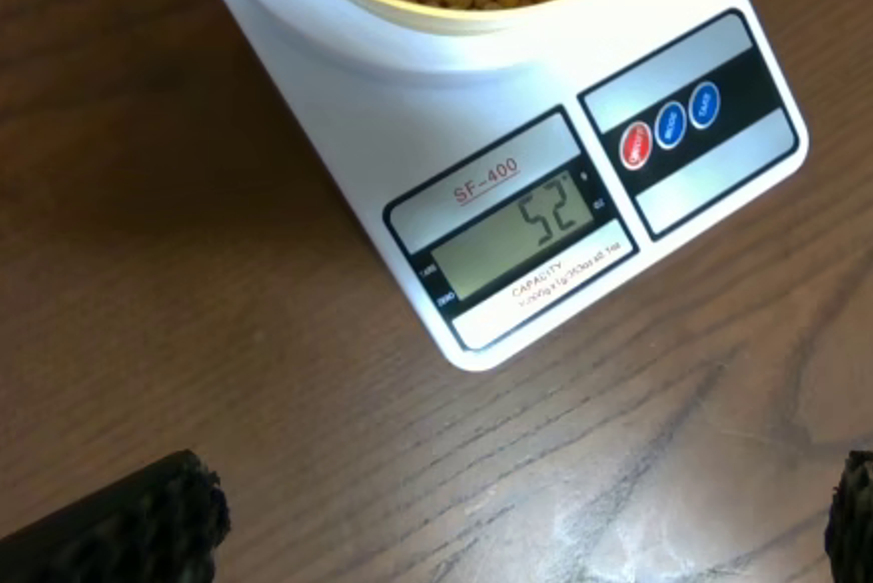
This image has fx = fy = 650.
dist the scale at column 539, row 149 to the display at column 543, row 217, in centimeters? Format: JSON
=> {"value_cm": 2.2}
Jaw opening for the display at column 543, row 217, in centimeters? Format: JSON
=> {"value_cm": 1.9}
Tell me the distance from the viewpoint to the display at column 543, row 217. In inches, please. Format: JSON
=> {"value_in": 8.3}
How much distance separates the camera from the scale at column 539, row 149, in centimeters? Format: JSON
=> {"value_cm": 21.0}
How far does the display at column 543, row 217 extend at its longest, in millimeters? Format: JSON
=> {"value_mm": 52}
